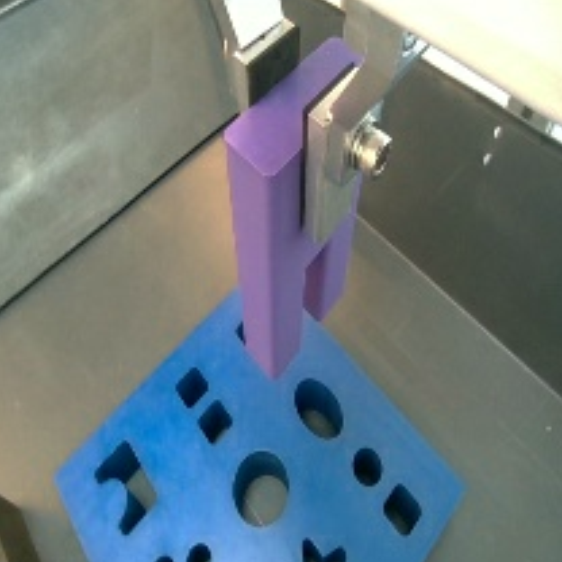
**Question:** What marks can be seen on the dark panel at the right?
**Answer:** a few small white specks

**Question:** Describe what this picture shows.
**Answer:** A metal gripper holds a purple block with a notched underside above a blue board that has holes of various shapes cut into it.

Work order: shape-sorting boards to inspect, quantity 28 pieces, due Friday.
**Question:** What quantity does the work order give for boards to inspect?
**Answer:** 28 pieces

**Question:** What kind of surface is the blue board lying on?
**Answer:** It is lying on a flat, plain grey-brown surface.

**Question:** Distance from camera to point column 471, row 36: does it exceed 10 cm? (Y/N)
**Answer:** N

**Question:** The peg at column 266, row 228 — depth?
**Answer:** 13.6 cm

**Question:** For point column 328, row 112 and point column 85, row 255, which is farther from the camera?
**Answer:** Point column 85, row 255

